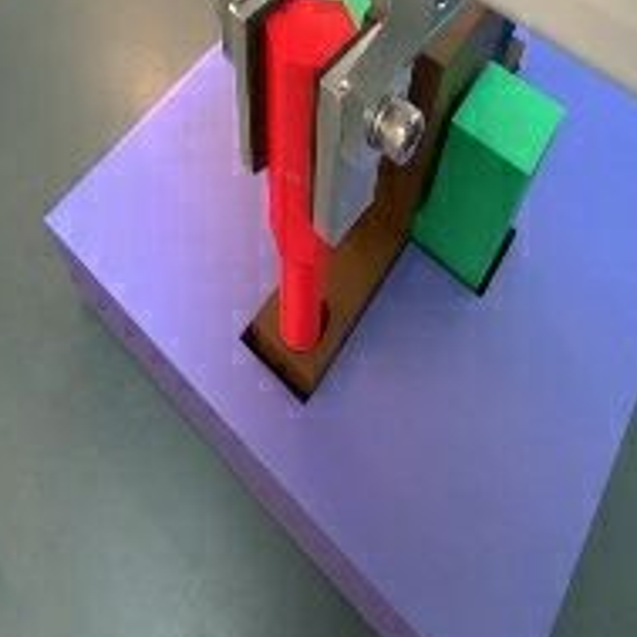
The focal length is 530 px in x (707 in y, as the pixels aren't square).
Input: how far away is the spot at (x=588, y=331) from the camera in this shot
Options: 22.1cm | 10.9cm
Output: 22.1cm
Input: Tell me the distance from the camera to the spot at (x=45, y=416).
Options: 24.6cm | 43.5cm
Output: 24.6cm
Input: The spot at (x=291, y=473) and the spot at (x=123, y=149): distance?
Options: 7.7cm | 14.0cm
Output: 14.0cm
